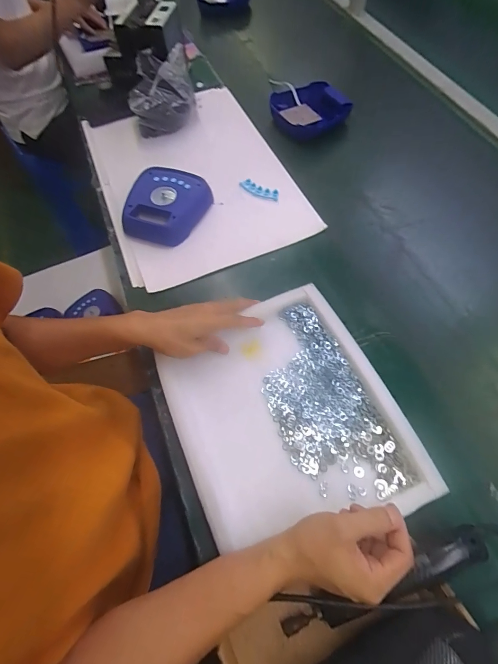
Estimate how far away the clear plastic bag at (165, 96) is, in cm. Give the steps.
Endpoints: (147, 50), (147, 137)
Physical size ≈ 20.9 cm
Size in the image = 137 - 50 = 87 px
Focal length ≈ 340 px
Distance = focal length × physical size / size in the image = 340 × 20.9 / 87 = 81.7 cm
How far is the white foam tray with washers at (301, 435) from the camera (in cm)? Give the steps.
Endpoints: (310, 285), (405, 515)
Physical size ≈ 36.0 cm
Size in the image = √((405 - 310)² + (515 - 285)²) = 249 px
Distance = focal length × physical size / size in the image = 340 × 36.0 / 249 = 49.2 cm
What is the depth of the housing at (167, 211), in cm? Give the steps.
Endpoints: (124, 203), (213, 203)
Physical size ≈ 18.3 cm
Size in the image = 213 - 124 = 89 px
Distance = focal length × physical size / size in the image = 340 × 18.3 / 89 = 69.9 cm
